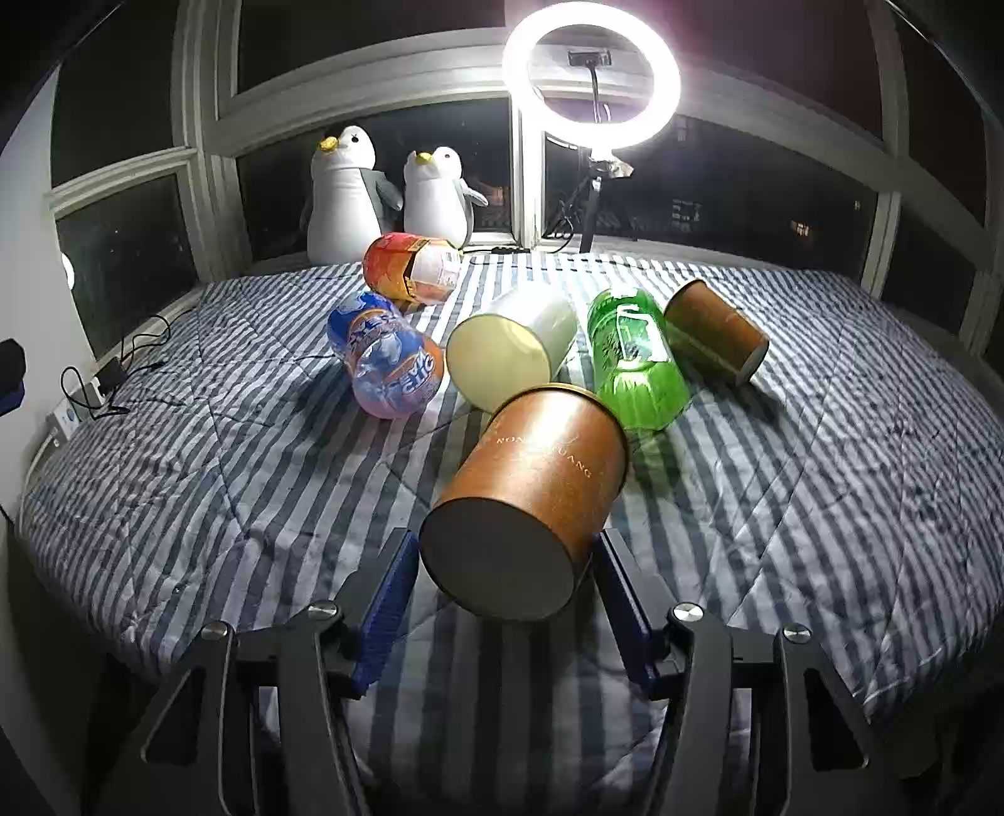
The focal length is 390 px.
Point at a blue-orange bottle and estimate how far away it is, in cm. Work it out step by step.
Position in the image: (390, 363)
Endpoints: (352, 388), (409, 324)
Apparent span = √((409 − 352)² + (388 − 324)²) = 86 px
True span ≈ 5.6 cm
Distance = focal length × true span / apparent span = 390 × 5.6 / 86 = 25.4 cm
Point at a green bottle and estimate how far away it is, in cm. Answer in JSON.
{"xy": [634, 368], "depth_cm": 22.6}
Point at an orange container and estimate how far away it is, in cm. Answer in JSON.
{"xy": [406, 265], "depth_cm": 38.5}
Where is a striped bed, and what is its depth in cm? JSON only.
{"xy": [188, 450], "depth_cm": 24.6}
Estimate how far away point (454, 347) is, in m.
0.252
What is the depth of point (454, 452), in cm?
24.3
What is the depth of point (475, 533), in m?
0.110
